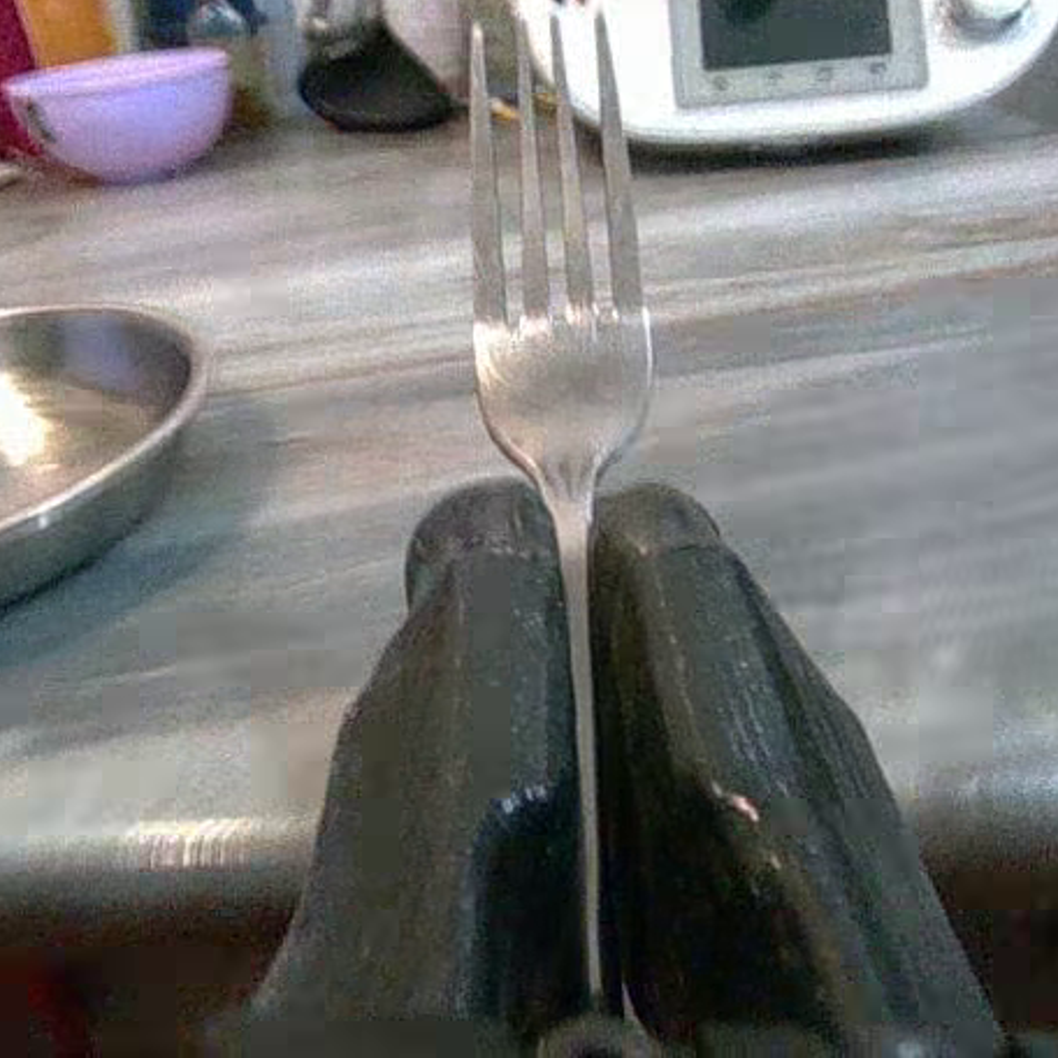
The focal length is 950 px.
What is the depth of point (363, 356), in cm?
32.2
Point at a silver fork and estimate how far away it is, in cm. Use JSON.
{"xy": [562, 372], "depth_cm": 12.0}
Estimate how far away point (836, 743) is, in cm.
6.3
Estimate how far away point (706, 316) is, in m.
0.319
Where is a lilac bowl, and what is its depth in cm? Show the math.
Pixel: (135, 117)
Edges: (32, 134), (229, 101)
Span in the image = sqrt((229 - 32)^2 + (134 - 101)^2) = 200 px
Actual span: about 12.1 cm
Depth = focal length * actual span / span in the image = 950 * 12.1 / 200 = 57.5 cm
